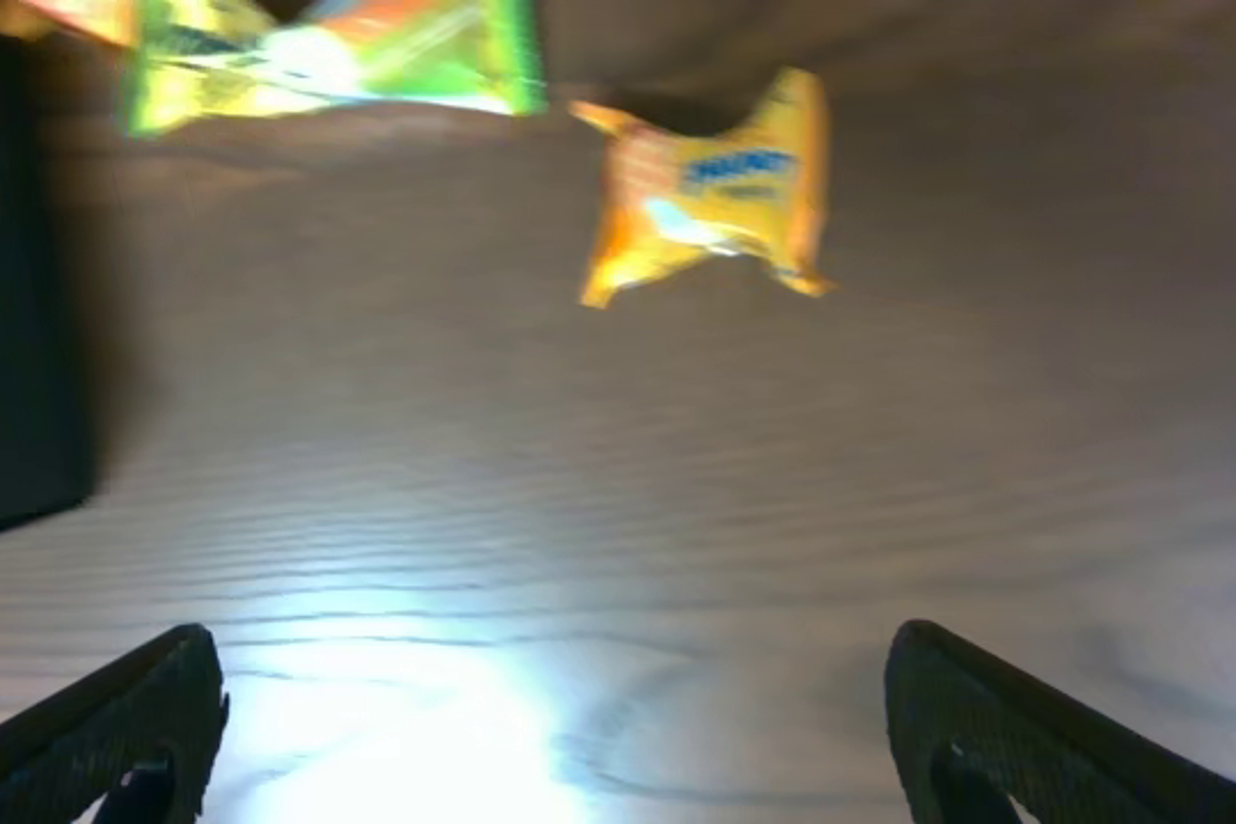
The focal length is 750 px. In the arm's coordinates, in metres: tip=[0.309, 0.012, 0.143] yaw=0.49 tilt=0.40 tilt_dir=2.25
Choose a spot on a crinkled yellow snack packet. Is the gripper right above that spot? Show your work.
Crinkled yellow snack packet: at (378, 49)
Where the gripper would land: (581, 499)
Gap right in the picture ≈ -0.060 m
Gap up in the picture ≈ 0.135 m
Picture right, in the arm's axes = (cos(yaw), sin(yaw)) = (cos(0.49), sin(0.49)) = (0.882, 0.471)
Picture up, in the arm's axes = (-sin(yaw), cos(yaw)) = (-0.471, 0.882)
Move = gap right · picture right + gap up · picture up = -0.060 · (0.882, 0.471) + 0.135 · (-0.471, 0.882) = (-0.117, 0.091) m
Goal = tip + move = (0.309, 0.012) + (-0.117, 0.091) = (0.192, 0.103) m
Length of the move = √((-0.117)² + 0.091²) = 0.148 m
Lined up (within 0.02 m)? 0.148 ≥ 0.02, so no
